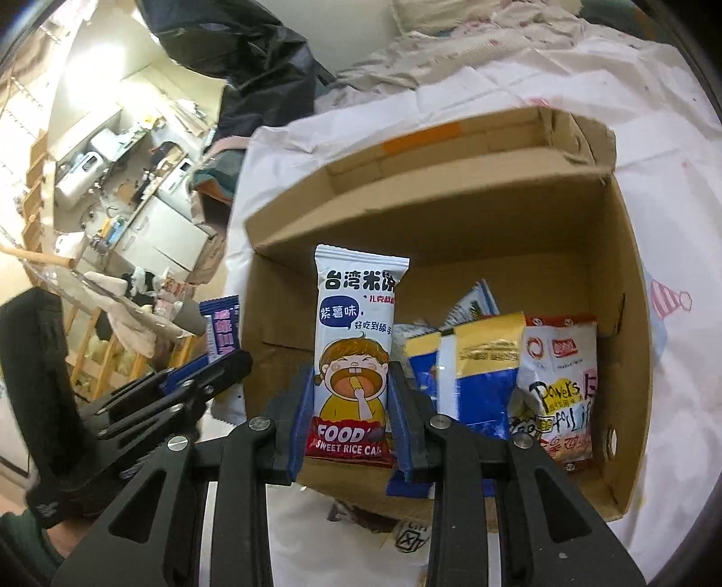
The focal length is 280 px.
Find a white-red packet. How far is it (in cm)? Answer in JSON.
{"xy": [357, 284], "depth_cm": 11.7}
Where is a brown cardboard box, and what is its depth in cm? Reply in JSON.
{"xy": [512, 198], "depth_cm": 13.5}
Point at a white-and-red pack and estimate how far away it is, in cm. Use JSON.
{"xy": [553, 400], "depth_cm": 12.4}
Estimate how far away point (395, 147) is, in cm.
29.8
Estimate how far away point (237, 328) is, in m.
0.17
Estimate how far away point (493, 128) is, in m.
0.23
